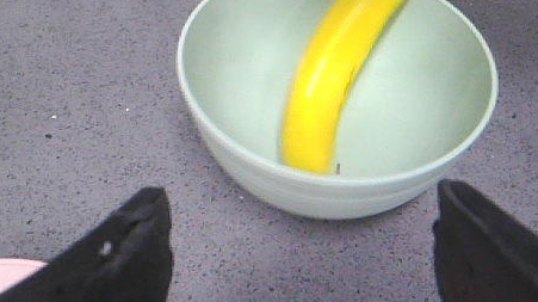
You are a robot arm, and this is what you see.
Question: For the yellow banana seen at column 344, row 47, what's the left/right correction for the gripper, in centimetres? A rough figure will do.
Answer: right 3

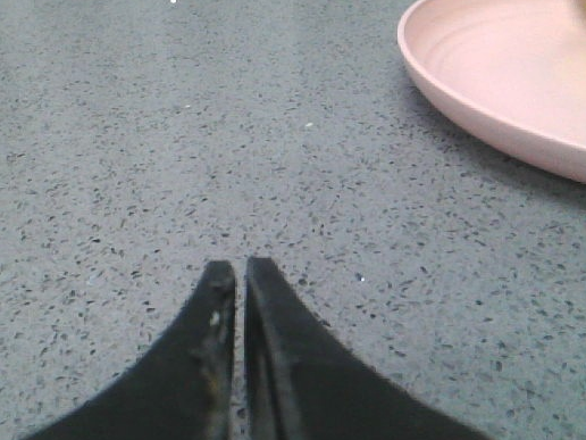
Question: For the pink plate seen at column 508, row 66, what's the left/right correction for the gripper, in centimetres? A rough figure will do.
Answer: right 14

